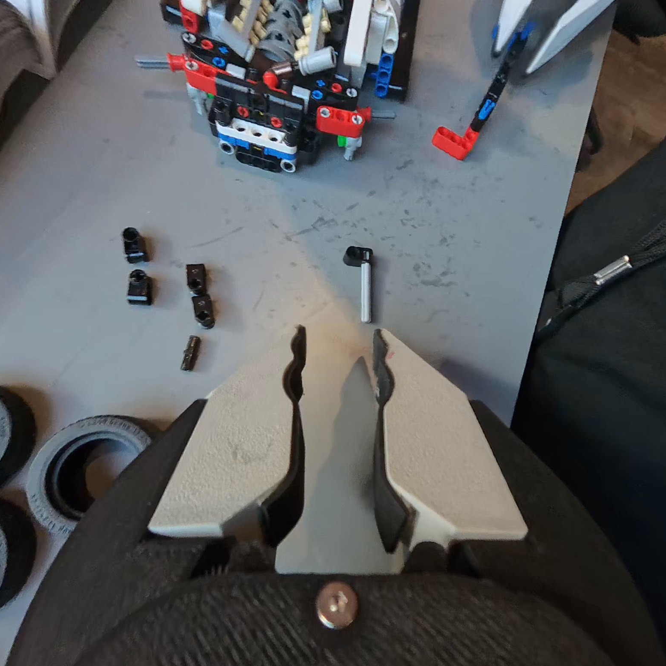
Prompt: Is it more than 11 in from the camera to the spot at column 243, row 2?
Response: nope

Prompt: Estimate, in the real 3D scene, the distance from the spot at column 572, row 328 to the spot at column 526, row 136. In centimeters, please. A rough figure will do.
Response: About 14 cm, straight-line.

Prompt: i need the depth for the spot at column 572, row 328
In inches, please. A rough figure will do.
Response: It's 7 in away.

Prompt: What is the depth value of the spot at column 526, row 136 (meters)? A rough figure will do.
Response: Around 0.24 m.

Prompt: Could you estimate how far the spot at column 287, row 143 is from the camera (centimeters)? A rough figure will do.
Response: Its depth is about 18 cm.

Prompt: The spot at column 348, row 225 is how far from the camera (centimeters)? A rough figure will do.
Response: The spot at column 348, row 225 sits about 19 cm away.

